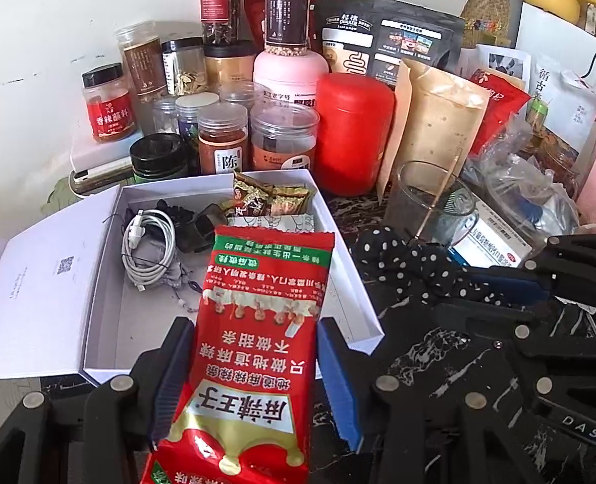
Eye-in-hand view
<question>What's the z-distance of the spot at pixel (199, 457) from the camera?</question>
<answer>3.4 inches.</answer>
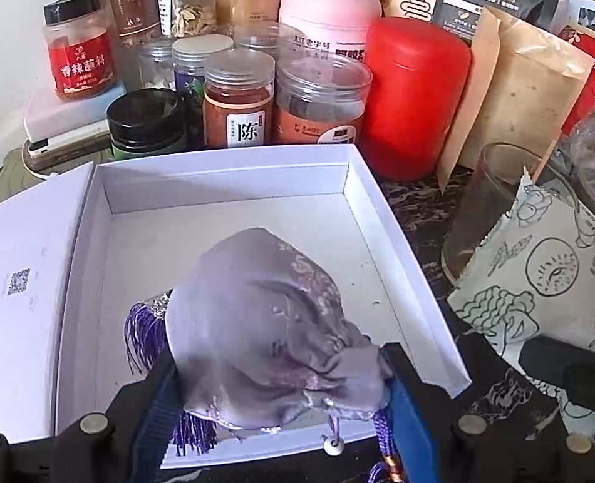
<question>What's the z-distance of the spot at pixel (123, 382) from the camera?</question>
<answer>8.8 inches.</answer>
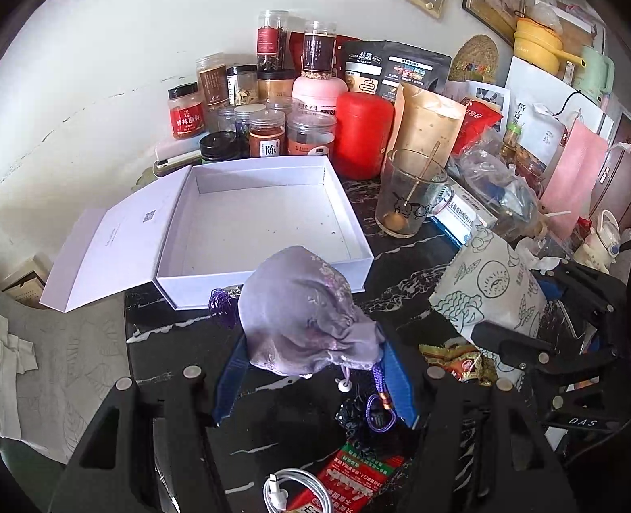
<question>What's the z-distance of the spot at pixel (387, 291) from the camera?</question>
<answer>11.7 inches.</answer>
